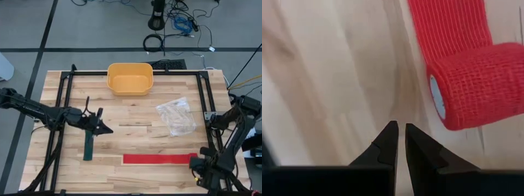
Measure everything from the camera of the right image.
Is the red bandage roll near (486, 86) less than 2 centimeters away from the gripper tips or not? No
